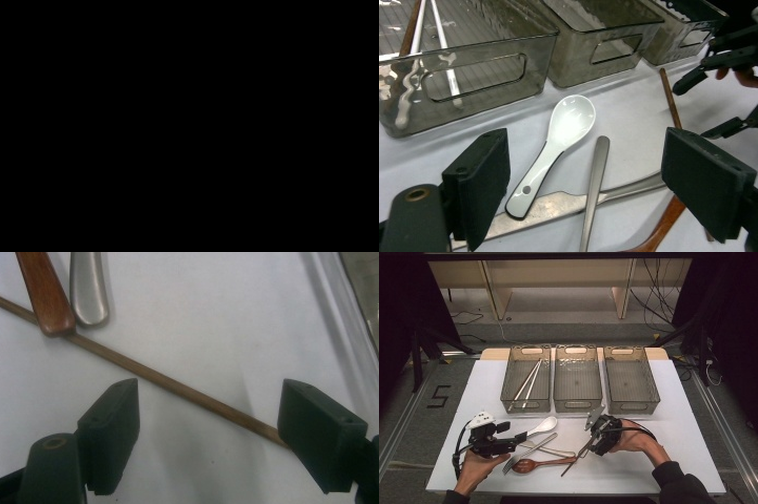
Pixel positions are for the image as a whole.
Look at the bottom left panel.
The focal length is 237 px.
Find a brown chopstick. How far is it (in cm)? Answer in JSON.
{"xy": [175, 387], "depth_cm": 12.3}
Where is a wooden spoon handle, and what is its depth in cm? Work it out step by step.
Location: (45, 291)
Edge pixels: (30, 295), (60, 284)
Span in the image = √((60 − 30)² + (295 − 284)²) = 32 px
Real span ≈ 1.5 cm
Distance from the camera = focal length × real span ÷ span in the image = 237 × 1.5 ÷ 32 = 11.1 cm
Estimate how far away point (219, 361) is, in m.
0.129
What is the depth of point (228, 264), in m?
0.137
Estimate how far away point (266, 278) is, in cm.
13.8
